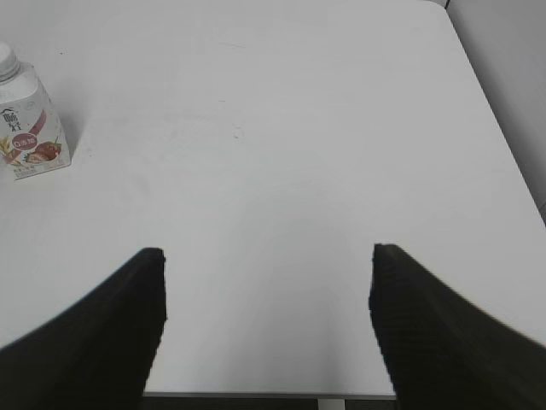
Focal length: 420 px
> How far forward, along the gripper's axis, is the bottle from the tips of the jaws?
310 millimetres.
> Which way is the bottle from the gripper, left or right?
Left.
